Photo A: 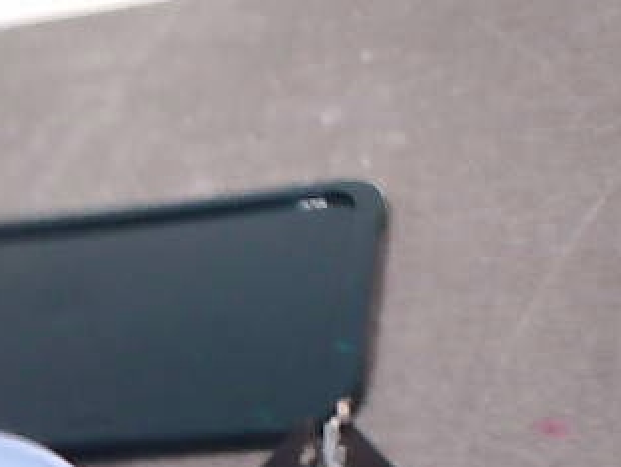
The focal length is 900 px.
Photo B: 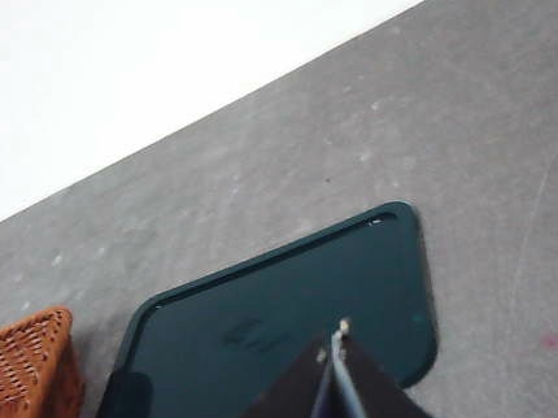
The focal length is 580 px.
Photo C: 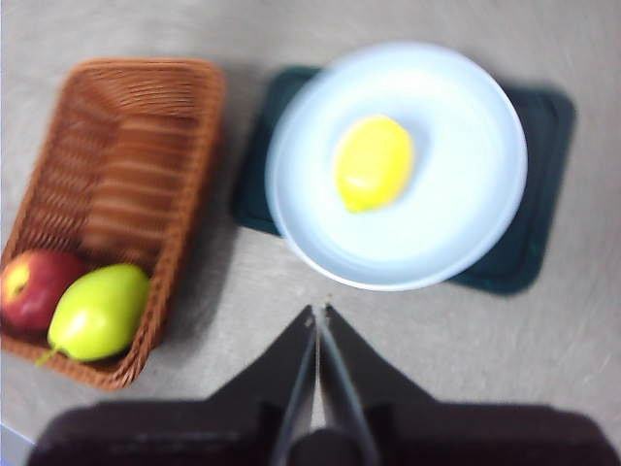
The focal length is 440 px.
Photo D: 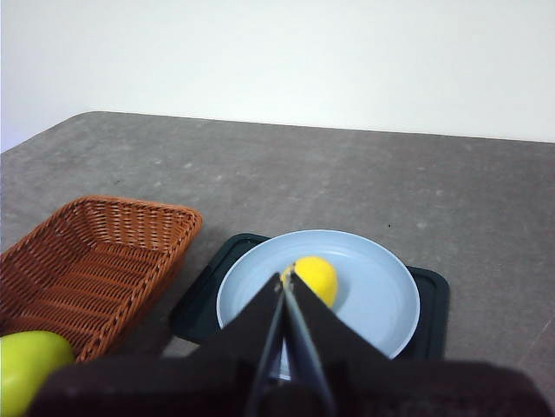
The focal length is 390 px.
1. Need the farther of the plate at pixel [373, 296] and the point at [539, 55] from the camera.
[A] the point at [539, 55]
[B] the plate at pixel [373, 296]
[A] the point at [539, 55]
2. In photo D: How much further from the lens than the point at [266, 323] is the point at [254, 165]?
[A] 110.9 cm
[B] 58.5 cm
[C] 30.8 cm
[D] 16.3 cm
[B] 58.5 cm
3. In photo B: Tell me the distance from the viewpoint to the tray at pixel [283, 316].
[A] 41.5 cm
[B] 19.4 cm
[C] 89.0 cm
[A] 41.5 cm
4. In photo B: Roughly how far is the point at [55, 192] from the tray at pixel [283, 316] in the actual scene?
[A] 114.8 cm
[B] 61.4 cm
[B] 61.4 cm
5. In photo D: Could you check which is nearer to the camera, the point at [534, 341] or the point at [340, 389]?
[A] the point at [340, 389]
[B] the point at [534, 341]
[A] the point at [340, 389]
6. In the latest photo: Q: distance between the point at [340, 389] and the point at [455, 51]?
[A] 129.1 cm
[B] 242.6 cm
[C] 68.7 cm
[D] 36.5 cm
[C] 68.7 cm
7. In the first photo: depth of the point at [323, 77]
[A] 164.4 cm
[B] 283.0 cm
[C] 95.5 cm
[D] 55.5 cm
[D] 55.5 cm
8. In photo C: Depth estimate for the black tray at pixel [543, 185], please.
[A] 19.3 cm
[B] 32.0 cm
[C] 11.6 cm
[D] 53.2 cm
[B] 32.0 cm
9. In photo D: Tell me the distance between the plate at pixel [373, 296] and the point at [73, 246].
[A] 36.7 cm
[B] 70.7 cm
[A] 36.7 cm
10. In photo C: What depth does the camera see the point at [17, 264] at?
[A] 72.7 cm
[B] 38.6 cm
[B] 38.6 cm
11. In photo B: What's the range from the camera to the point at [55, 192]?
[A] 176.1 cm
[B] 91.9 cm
[B] 91.9 cm
